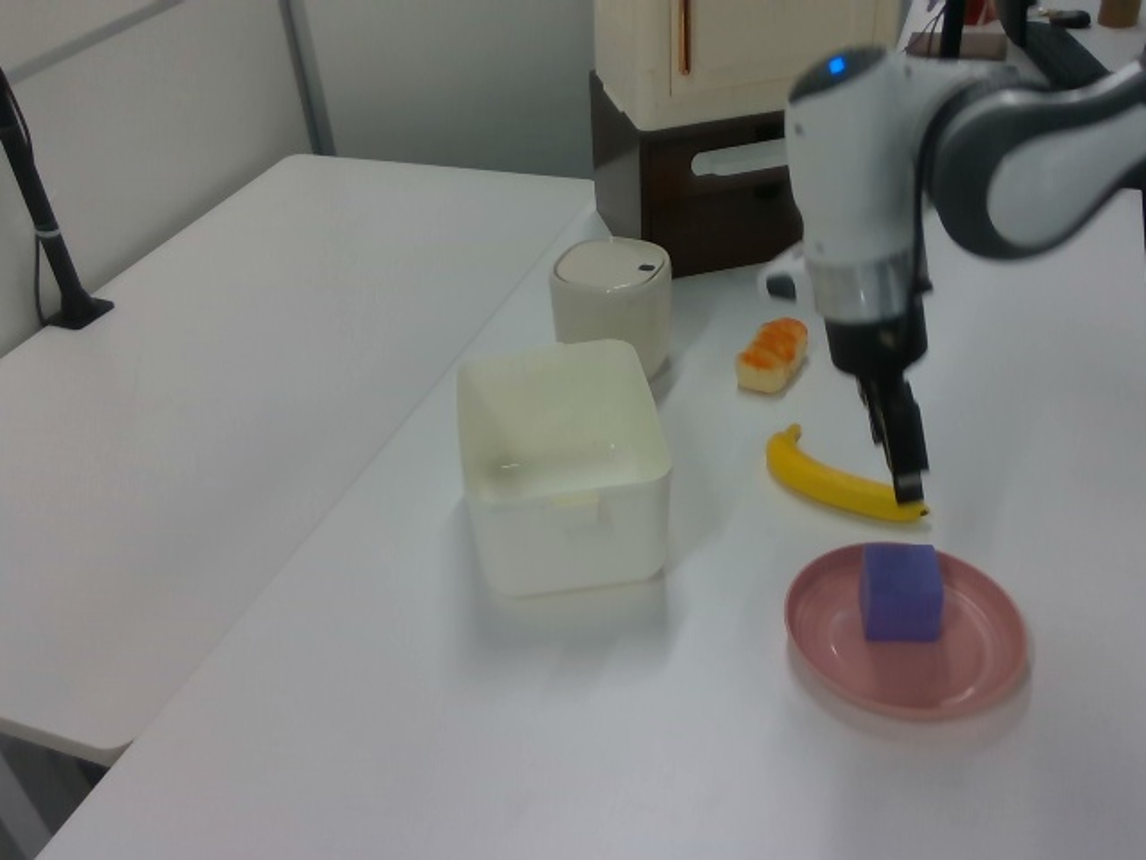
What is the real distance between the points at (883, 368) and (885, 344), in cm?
2.0
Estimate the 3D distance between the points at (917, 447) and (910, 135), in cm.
23.2
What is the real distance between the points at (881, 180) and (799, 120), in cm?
7.0
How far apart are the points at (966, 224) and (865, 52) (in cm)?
14.4
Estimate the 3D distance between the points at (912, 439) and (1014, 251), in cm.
17.9
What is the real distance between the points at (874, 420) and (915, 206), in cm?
17.3
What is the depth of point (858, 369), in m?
0.85
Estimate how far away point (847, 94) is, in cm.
72.9
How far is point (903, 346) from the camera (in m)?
0.83
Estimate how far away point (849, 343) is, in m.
0.84
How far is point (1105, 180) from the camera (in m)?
0.68
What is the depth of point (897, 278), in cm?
79.6
